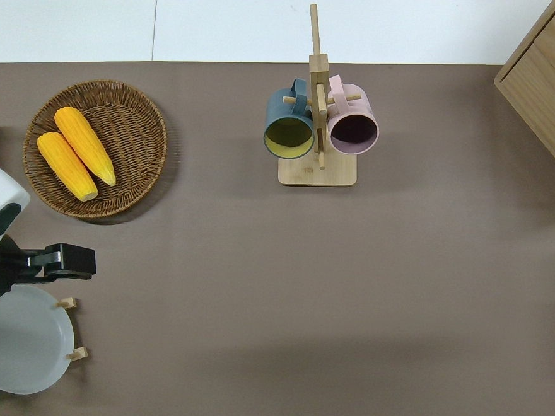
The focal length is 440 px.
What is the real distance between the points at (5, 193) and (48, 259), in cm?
10.1
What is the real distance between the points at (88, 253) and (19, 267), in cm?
7.0
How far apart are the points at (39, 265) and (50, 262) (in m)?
0.013
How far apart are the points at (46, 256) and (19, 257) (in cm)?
2.4
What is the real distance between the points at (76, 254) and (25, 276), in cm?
5.0
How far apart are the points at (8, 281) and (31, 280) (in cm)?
4.4
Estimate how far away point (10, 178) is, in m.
0.354
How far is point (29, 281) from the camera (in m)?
0.436
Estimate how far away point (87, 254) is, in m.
0.469
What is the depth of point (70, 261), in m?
0.436
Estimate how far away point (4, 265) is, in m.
0.384
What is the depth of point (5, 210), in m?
0.345
